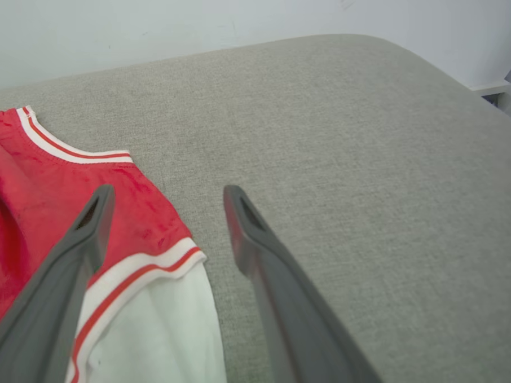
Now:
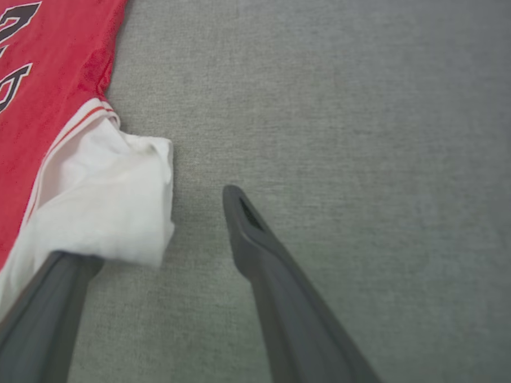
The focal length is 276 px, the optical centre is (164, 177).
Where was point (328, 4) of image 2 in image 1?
[241, 176]
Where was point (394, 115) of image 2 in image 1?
[321, 291]
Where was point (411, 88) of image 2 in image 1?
[328, 259]
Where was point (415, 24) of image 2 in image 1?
[316, 191]
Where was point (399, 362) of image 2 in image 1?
out of view
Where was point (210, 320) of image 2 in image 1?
out of view
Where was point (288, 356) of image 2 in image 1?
on the gripper
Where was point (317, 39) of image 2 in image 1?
hidden
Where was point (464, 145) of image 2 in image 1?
[387, 315]
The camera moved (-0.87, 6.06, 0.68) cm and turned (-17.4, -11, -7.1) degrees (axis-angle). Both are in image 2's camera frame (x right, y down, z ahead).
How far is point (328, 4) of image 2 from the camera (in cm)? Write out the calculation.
Same point in image 1: (241, 176)
Lens distortion: too large to triangulate
Depth by eye ≈ 16.9 cm
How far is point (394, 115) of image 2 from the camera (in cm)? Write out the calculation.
Same point in image 1: (321, 291)
Lens distortion: too large to triangulate
Depth by eye ≈ 13.5 cm
